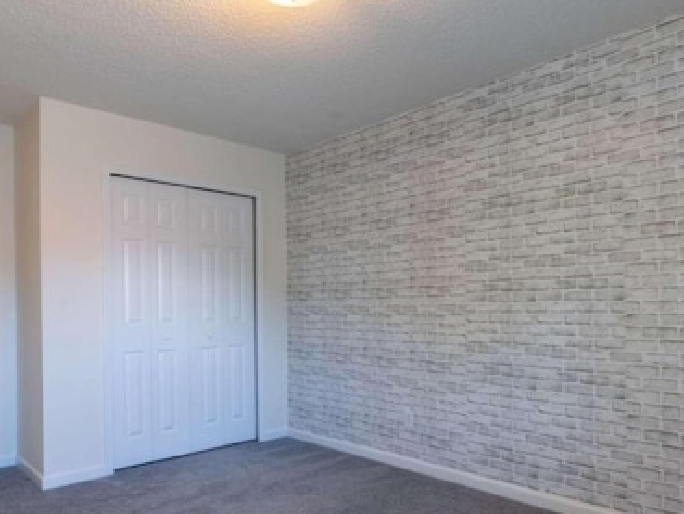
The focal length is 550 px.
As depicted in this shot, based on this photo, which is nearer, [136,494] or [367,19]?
[367,19]

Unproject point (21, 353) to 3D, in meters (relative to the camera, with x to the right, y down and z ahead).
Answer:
(-2.30, 0.69, 3.83)

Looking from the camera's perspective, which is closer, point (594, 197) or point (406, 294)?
point (594, 197)

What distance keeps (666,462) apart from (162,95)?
3.48 meters

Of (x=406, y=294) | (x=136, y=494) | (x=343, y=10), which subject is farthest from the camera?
(x=406, y=294)

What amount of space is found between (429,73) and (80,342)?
2.79 meters

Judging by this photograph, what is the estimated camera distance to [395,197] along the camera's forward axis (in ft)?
13.3

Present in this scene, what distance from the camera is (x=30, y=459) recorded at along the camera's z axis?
3591mm

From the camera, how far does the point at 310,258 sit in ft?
15.4

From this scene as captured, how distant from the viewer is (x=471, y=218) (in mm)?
3578

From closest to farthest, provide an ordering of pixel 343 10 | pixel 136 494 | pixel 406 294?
pixel 343 10, pixel 136 494, pixel 406 294

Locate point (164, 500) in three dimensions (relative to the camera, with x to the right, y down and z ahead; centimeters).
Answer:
(-107, 146, 316)

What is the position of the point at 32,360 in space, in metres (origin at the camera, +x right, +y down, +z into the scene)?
(-2.09, 0.70, 3.61)

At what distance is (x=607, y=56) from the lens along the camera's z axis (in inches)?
119

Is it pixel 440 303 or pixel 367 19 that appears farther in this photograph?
pixel 440 303

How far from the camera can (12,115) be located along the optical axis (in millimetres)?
3829

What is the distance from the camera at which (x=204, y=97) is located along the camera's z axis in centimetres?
363

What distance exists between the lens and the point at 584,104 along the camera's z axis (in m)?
3.09

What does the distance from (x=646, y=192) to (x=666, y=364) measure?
2.77 ft

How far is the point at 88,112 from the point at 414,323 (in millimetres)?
2623

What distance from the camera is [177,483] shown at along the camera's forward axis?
3.46 meters

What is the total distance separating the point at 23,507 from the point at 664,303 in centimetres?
361

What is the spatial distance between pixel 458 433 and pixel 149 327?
2338 mm
